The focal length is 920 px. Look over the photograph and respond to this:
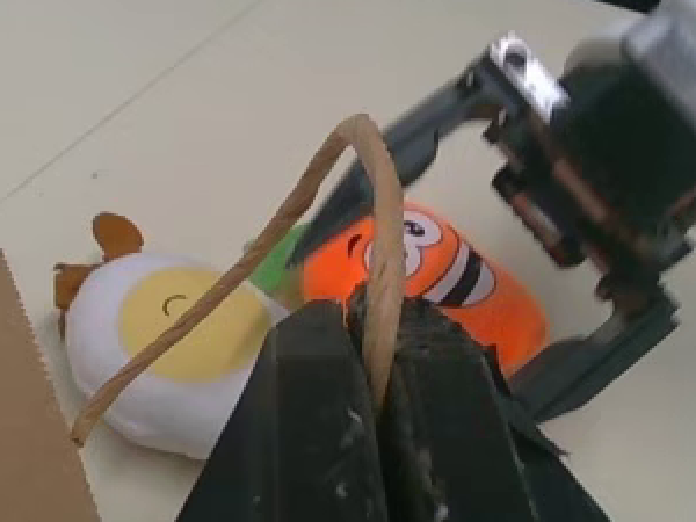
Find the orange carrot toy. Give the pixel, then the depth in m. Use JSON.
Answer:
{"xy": [423, 277], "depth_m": 0.349}

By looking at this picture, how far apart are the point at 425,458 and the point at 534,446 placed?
0.035 feet

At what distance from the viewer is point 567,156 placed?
0.244 m

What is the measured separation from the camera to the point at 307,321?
83 millimetres

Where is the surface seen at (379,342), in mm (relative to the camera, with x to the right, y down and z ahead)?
(3, 7, 78)

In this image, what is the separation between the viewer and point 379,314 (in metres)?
0.080

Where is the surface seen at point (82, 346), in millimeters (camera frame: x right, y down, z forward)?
(-91, 30, 310)

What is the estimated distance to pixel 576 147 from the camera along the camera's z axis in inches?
9.44

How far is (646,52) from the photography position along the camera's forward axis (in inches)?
8.66

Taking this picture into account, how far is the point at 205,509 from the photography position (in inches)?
2.60

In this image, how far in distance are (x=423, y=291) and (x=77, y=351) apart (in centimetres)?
12.8

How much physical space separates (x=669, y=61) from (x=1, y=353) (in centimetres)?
16.9

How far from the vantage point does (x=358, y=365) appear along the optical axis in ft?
0.245

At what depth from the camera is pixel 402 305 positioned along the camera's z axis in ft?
0.283
